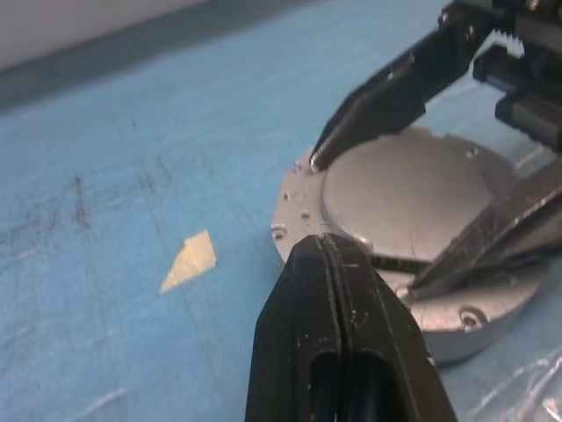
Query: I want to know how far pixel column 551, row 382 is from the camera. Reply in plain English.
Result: From the viewpoint of this photo, pixel column 551, row 382 is 10.8cm away.
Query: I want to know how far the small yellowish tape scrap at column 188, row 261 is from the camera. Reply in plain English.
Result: From the viewpoint of this photo, the small yellowish tape scrap at column 188, row 261 is 16.8cm away.
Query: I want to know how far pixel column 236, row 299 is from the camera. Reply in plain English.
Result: From the viewpoint of this photo, pixel column 236, row 299 is 14.8cm away.
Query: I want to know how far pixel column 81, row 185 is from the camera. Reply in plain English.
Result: From the viewpoint of this photo, pixel column 81, row 185 is 23.1cm away.
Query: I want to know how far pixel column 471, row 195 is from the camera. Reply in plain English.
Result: From the viewpoint of this photo, pixel column 471, row 195 is 11.6cm away.
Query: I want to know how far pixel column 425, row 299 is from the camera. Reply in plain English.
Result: From the viewpoint of this photo, pixel column 425, row 299 is 9.9cm away.
